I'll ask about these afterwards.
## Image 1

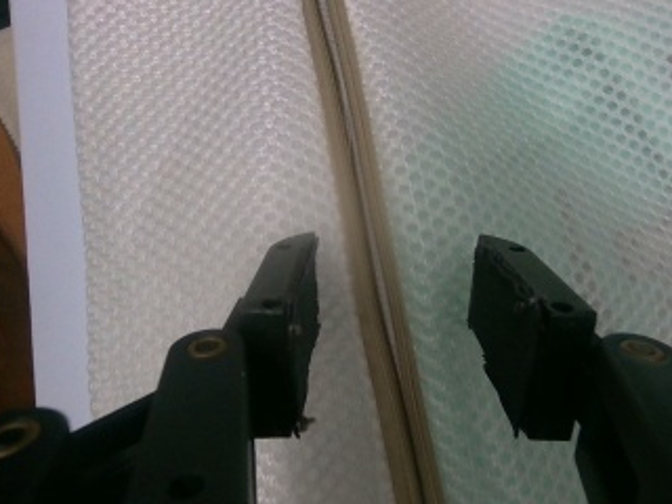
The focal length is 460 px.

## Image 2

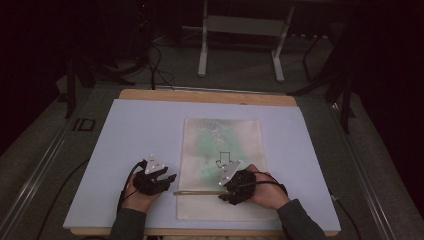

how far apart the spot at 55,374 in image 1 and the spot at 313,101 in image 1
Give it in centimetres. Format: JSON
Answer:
{"value_cm": 11}
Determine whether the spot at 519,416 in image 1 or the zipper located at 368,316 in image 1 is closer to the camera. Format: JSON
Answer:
{"value": "spot at 519,416 in image 1"}
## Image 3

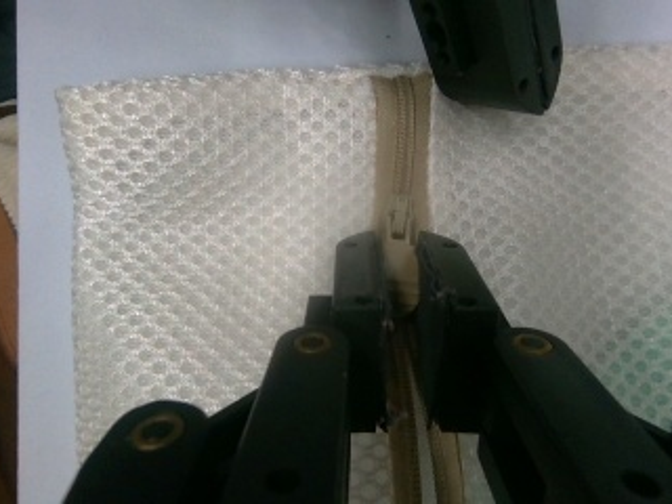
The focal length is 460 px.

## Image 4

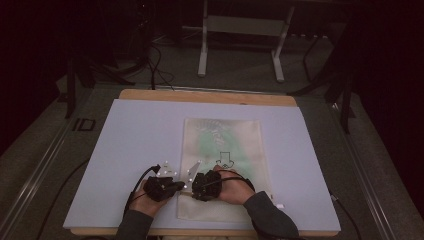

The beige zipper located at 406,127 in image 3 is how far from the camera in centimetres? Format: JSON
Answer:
{"value_cm": 11}
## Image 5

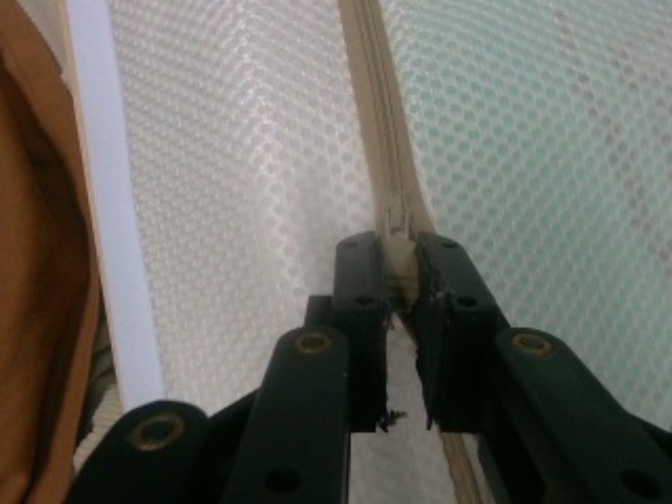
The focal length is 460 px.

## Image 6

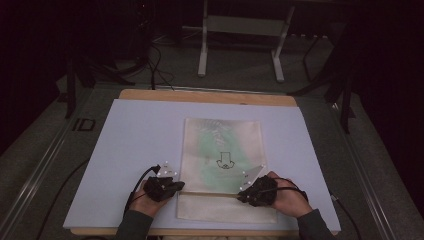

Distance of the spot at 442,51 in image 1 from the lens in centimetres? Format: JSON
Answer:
{"value_cm": 15}
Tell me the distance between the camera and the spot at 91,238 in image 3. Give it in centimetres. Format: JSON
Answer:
{"value_cm": 12}
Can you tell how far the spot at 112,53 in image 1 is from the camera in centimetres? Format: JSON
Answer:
{"value_cm": 15}
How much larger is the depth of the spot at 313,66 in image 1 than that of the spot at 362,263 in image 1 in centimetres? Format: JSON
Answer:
{"value_cm": 3}
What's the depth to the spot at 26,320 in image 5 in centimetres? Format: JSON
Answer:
{"value_cm": 20}
